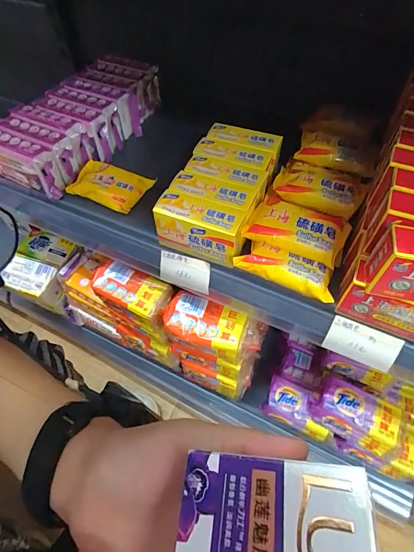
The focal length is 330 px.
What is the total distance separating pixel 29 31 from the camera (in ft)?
2.20

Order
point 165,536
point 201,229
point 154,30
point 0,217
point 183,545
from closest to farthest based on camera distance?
point 183,545 < point 165,536 < point 201,229 < point 154,30 < point 0,217

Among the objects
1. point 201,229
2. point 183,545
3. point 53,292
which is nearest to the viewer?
point 183,545

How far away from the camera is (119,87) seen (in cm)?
52.2

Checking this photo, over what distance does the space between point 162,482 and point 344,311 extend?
0.27m

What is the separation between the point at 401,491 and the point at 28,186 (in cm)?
73.5

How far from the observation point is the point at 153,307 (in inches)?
18.43

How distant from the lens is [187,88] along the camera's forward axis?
60.8cm

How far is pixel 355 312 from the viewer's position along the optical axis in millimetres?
354

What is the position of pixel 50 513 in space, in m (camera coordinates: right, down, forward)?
(-0.085, 0.128, 0.185)

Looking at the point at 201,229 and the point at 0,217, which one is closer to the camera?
the point at 201,229

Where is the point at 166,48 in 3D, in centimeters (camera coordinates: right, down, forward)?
(-6.8, -37.8, 53.0)

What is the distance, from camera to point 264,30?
1.159 feet

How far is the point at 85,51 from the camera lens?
653 mm

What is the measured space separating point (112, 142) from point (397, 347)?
0.48 m

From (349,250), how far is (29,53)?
0.80 m

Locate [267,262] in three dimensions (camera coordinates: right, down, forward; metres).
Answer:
(0.066, -0.016, 0.368)

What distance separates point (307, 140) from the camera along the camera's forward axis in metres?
0.47

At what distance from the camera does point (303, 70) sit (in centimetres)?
41.8

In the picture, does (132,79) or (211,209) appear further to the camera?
(132,79)

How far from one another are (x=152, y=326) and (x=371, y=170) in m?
0.38

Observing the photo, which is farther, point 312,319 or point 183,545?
point 312,319

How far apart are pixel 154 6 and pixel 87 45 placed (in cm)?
23.8
